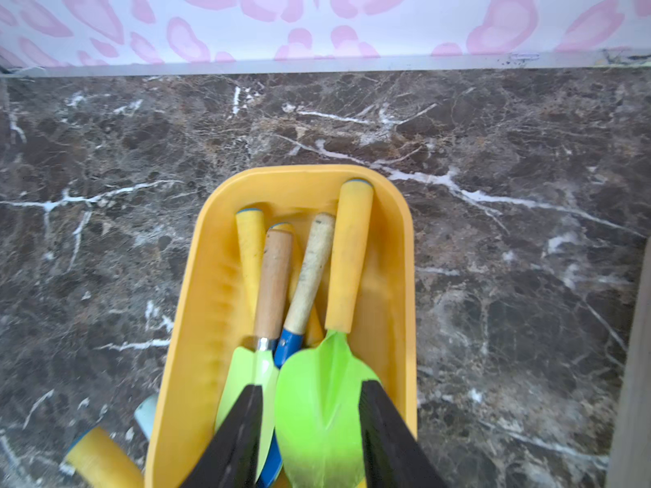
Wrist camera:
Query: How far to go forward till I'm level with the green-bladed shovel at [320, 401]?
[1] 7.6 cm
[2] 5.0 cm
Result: [2]
